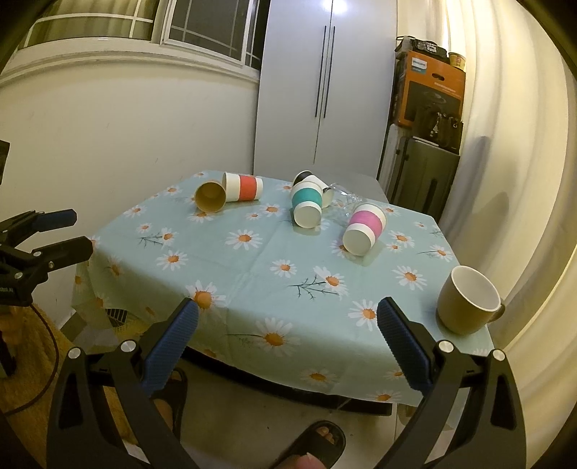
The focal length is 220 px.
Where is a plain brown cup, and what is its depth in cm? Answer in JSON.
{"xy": [210, 197], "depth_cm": 46.1}
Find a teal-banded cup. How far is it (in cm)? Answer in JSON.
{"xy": [306, 206], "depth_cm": 41.4}
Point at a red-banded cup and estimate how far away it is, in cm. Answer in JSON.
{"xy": [243, 187], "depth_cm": 49.0}
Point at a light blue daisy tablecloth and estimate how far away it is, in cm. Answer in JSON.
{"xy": [260, 259], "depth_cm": 34.7}
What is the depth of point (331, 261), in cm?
35.9
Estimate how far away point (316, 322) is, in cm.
25.3
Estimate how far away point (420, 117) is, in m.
0.929
